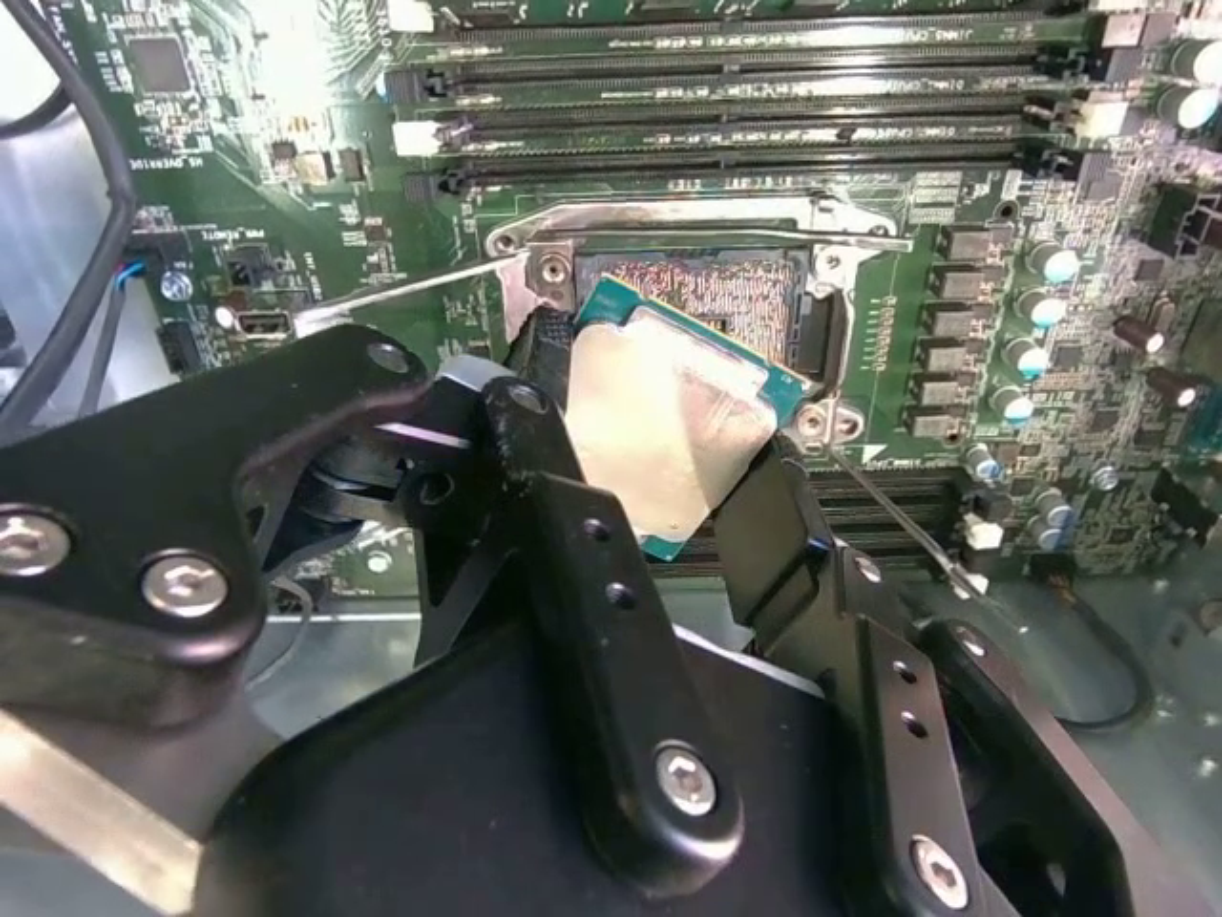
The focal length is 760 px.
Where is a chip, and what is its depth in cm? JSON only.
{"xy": [159, 62], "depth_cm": 17.0}
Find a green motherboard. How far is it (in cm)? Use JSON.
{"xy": [982, 176], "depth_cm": 18.3}
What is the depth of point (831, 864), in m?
0.07
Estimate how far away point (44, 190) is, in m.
0.20
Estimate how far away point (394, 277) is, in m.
0.20
